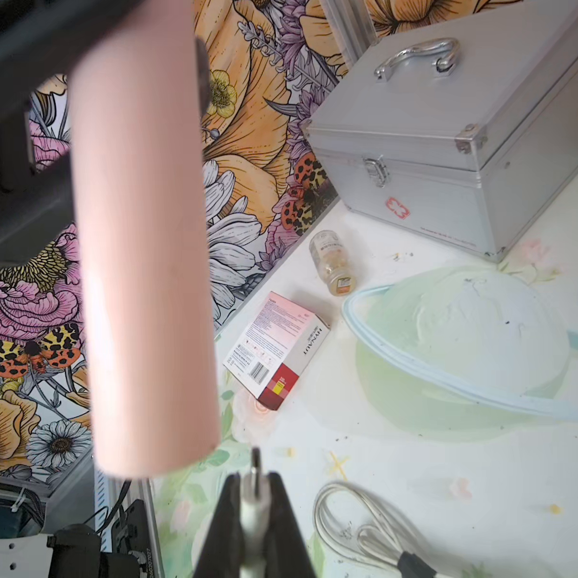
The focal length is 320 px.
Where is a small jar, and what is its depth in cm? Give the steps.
Location: (331, 261)
Opposite edges: (321, 230), (344, 295)
Size in pixels = √((344 - 321)² + (295 - 230)²) = 69 px
True size ≈ 9.9 cm
Depth = focal length × true size / size in pixels = 320 × 9.9 / 69 = 45.9 cm
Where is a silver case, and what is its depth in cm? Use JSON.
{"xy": [449, 150], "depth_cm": 28.9}
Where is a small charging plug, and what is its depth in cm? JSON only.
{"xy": [254, 492], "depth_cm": 8.2}
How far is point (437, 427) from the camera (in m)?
0.32
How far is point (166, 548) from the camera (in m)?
0.44
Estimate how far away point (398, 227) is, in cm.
46.7
